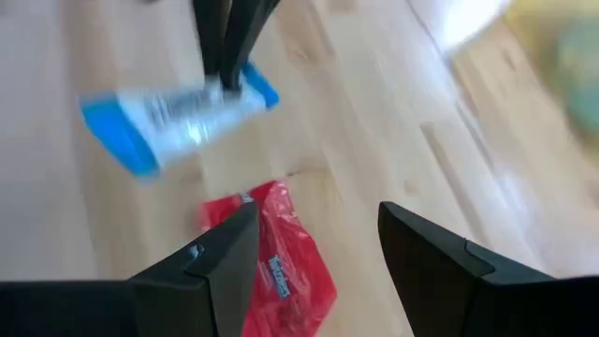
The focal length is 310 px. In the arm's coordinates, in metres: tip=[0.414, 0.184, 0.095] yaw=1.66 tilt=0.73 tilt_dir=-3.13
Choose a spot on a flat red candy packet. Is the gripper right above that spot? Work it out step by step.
Flat red candy packet: pixel (280, 257)
Where the gripper would land: (304, 249)
Error right in the image ≈ -0.017 m
Error up in the image ≈ -0.006 m
Image right, in the arm's axes = (cos(yaw), sin(yaw)) = (cos(1.66), sin(1.66)) = (-0.089, 0.996)
Image up, in the arm's axes = (-sin(yaw), cos(yaw)) = (-0.996, -0.089)
Move = error right × image right + error up × image up = -0.017 × (-0.089, 0.996) + (-0.006) × (-0.996, -0.089) = (0.007, -0.016) m
Target = tip + move = (0.414, 0.184) + (0.007, -0.016) = (0.421, 0.168) m
Length of the move = √(0.007² + (-0.016)²) = 0.017 m
Lined up (within 0.02 m)? 0.017 < 0.02, so yes
